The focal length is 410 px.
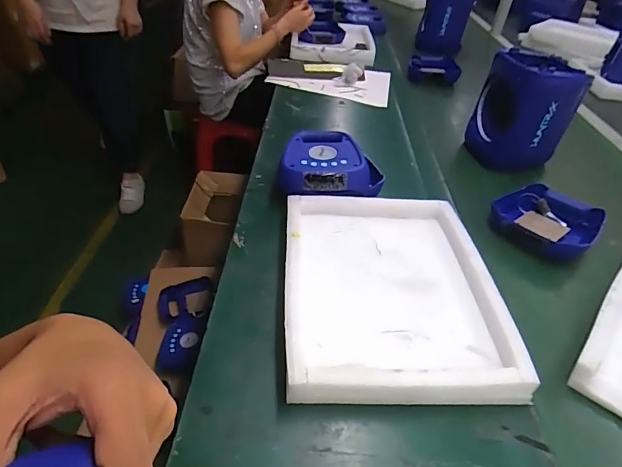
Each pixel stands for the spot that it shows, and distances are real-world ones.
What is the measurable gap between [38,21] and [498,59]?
1373mm

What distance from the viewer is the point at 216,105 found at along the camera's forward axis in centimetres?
153.2

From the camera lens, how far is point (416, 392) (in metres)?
0.462

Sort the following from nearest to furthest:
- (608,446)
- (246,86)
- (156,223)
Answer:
(608,446), (246,86), (156,223)

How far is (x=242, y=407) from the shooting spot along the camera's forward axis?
455 millimetres

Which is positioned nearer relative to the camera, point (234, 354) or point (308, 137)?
point (234, 354)

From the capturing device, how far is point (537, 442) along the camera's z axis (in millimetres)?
459

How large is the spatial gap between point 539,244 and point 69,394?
0.723m

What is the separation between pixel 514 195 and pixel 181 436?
2.358 ft

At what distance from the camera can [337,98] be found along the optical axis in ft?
3.937

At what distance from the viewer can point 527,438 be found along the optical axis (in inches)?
18.15

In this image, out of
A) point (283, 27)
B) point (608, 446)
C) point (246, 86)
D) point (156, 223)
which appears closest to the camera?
point (608, 446)

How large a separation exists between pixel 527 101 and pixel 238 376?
792mm

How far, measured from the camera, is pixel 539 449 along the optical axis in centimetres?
45.1

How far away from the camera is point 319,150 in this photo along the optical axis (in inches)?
30.43

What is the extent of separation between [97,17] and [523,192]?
4.951ft

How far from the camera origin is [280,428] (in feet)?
1.459

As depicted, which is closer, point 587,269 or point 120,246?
point 587,269

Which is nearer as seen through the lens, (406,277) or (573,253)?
(406,277)

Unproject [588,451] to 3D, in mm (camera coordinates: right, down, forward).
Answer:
(330, 258, 492)

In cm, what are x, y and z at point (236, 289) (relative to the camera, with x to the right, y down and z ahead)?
(-10.6, 7.9, 58.6)

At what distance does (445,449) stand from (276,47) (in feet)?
4.466

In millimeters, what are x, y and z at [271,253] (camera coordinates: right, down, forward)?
(-61, 31, 636)
